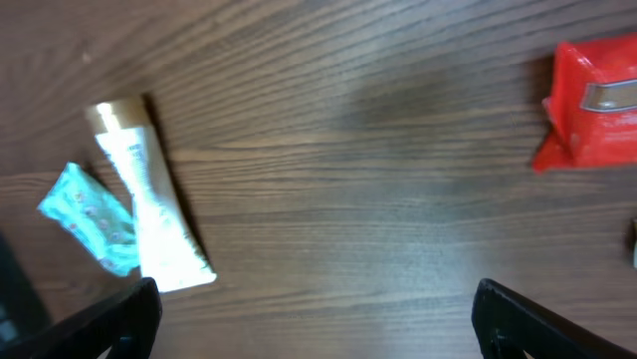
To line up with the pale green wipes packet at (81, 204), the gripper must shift left.
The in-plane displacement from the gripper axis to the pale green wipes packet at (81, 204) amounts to 0.252 m to the left and 0.097 m down.
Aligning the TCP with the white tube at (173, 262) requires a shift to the left.
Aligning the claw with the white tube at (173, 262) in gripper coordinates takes 0.150 m to the left and 0.149 m down.
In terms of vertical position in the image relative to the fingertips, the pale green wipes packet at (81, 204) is further up.
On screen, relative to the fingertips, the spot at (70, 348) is lower.
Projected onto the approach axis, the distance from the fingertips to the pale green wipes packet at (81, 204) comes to 0.226 m.
